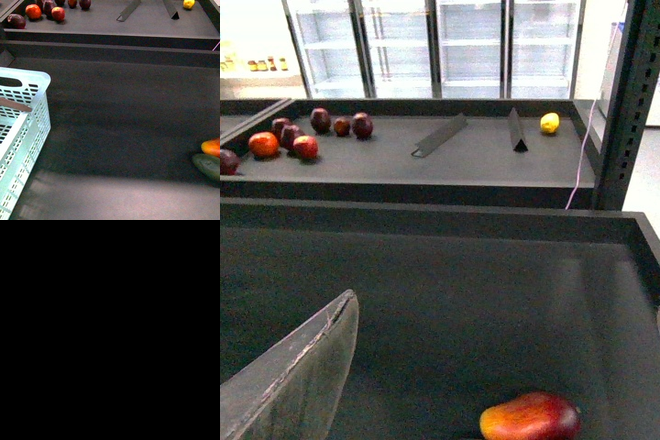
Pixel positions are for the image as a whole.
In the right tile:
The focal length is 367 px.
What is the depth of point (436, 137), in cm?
127.7
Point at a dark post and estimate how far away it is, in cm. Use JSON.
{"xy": [638, 102], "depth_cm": 65.1}
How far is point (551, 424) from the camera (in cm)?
43.1
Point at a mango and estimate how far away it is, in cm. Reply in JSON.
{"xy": [532, 417], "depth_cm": 43.6}
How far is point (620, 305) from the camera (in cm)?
64.9
